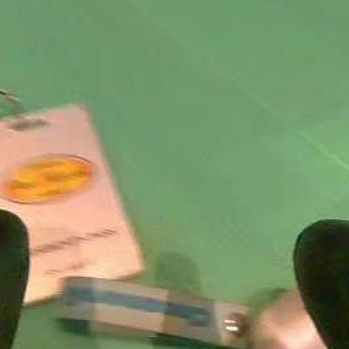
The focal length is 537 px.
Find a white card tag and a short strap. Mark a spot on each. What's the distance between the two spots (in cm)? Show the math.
White card tag: pixel (51, 186), depth ~ 20.4 cm
Short strap: pixel (139, 310), depth ~ 17.1 cm
Gap in the image plane ~ 5.2 cm
Depth gap = 20.4 - 17.1 = 3.3 cm
Straight-line distance = sqrt(gap in the image plane**2 + depth gap**2) = sqrt(5.2**2 + 3.3**2) = 6.2 cm
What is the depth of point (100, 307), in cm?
16.9
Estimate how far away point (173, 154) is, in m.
0.22
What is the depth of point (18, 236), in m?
0.10
